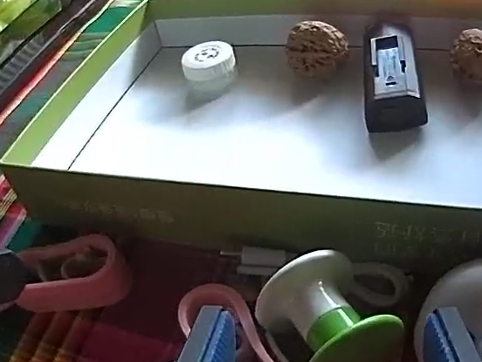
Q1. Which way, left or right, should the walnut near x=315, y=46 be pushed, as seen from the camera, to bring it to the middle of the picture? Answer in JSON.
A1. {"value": "left"}

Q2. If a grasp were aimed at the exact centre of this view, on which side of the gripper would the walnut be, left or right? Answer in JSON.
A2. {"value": "right"}

